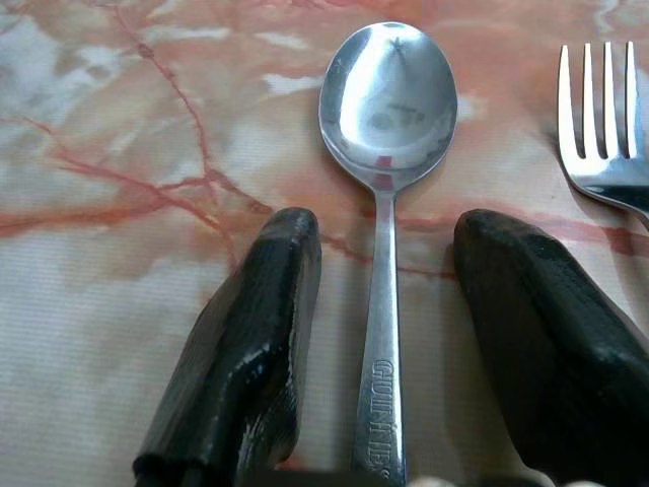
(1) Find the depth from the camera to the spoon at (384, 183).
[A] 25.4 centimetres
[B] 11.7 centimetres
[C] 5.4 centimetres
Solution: B
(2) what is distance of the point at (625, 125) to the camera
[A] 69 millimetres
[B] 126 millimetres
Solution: B
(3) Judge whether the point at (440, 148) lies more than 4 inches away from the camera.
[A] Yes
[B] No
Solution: A
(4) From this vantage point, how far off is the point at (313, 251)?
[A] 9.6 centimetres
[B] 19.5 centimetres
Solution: A
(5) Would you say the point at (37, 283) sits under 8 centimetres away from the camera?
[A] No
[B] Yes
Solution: A
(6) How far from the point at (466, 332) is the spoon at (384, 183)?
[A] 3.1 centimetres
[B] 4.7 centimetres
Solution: B
